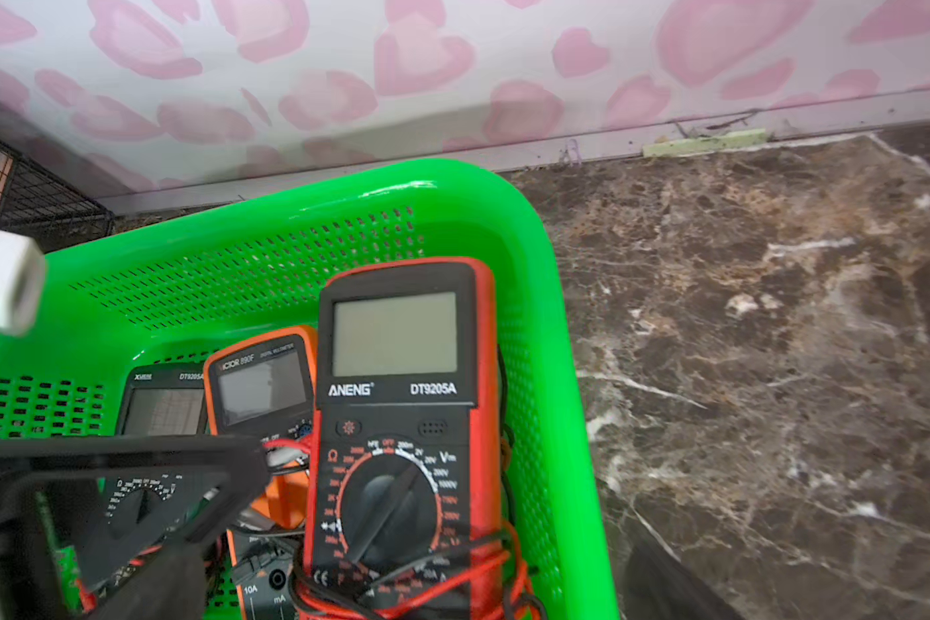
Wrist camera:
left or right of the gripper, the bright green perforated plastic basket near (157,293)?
I'm going with left.

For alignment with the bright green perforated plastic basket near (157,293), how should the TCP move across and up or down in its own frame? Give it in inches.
Move 7.1 in left and 1.5 in down.

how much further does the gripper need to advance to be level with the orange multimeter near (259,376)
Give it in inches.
Looks like 5.8 in.

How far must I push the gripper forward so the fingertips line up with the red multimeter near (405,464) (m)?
0.082 m ahead.

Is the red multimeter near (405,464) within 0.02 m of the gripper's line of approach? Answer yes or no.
no

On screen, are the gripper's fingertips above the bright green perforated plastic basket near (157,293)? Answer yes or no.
No.

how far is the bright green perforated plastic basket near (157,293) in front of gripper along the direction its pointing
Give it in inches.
8.8 in in the pointing direction.

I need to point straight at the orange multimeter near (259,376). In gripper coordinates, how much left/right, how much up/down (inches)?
Move the gripper 3.4 in left and 2.0 in down.

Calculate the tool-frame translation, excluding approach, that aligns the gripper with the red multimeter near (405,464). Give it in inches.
The sideways and vertical offset from the gripper's axis to the red multimeter near (405,464) is 0.1 in left and 1.9 in down.

